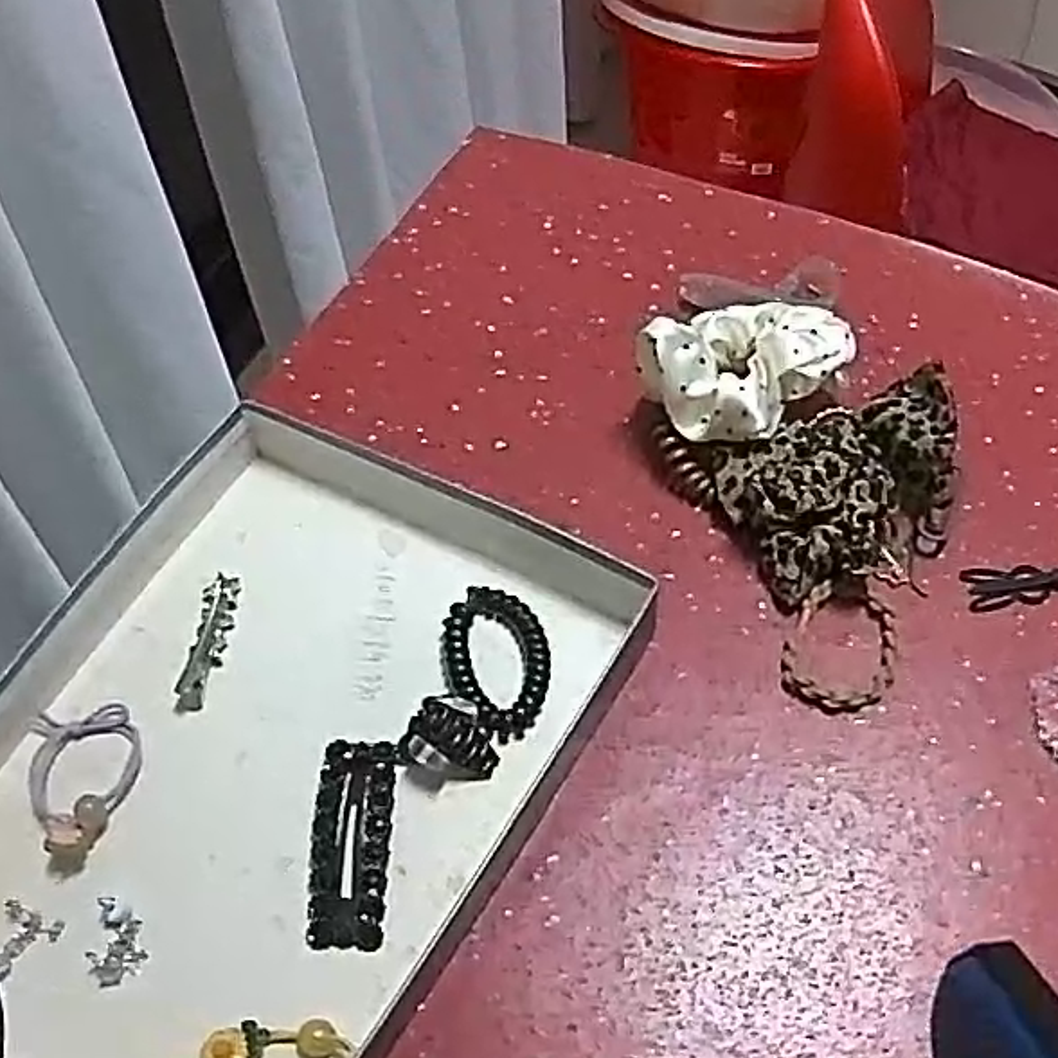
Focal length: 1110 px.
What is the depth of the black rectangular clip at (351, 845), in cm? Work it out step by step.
Physical size: about 7.9 cm
Edges: (339, 951), (363, 742)
Size in pixels = sqrt((363 - 339)^2 + (951 - 742)^2) = 210 px
Depth = focal length * physical size / size in pixels = 1110 * 7.9 / 210 = 41.8 cm
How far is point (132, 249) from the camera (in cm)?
62.7
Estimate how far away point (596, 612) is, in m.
0.45
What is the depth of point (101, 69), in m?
0.53
